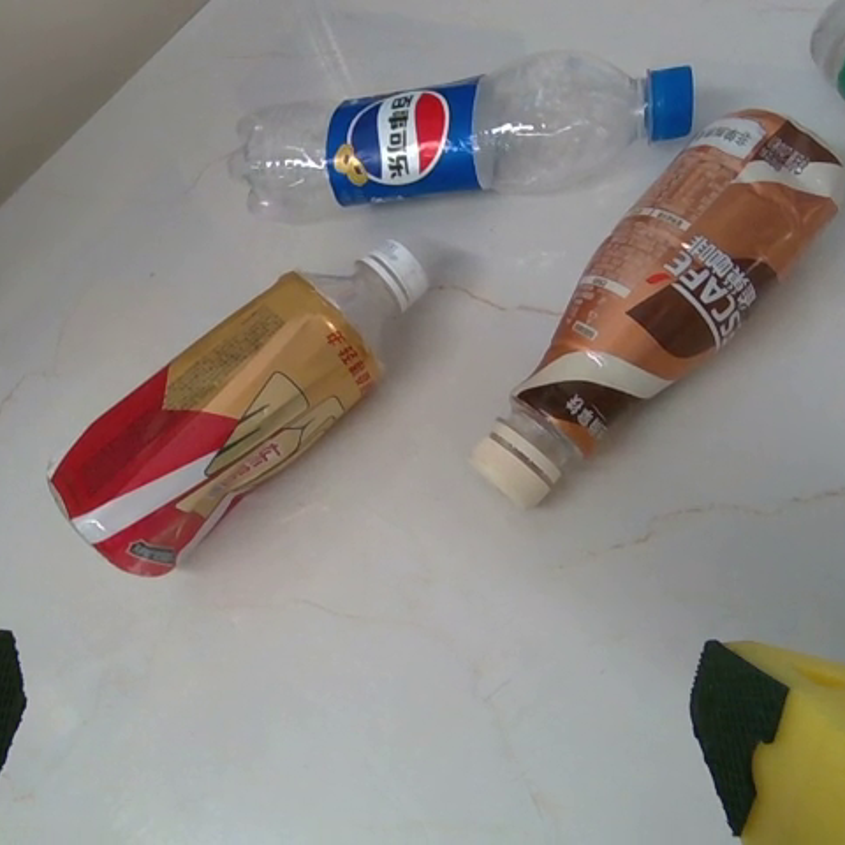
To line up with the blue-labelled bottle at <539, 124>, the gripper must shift right.
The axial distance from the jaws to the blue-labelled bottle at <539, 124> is 28.1 cm.
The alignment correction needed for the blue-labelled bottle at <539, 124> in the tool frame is 8.6 cm right and 5.2 cm up.
